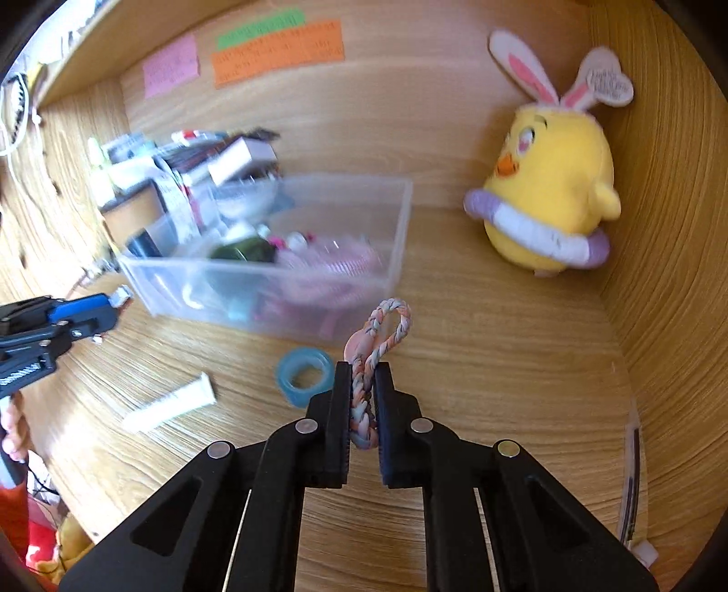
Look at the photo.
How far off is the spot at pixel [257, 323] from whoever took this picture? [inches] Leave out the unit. 8.5
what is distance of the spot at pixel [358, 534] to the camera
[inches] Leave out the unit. 4.5
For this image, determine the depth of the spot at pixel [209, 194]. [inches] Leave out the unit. 12.1
